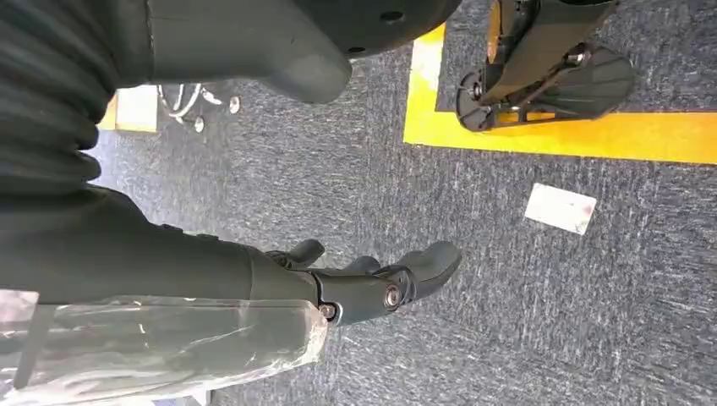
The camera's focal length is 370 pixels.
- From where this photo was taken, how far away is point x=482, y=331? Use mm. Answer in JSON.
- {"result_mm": 612}
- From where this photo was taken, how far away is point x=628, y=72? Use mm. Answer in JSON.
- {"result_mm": 460}
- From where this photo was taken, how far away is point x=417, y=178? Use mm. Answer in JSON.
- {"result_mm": 669}
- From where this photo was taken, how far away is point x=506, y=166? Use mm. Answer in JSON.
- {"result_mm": 569}
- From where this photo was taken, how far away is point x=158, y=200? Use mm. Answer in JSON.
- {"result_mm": 1330}
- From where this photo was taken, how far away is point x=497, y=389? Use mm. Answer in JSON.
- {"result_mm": 600}
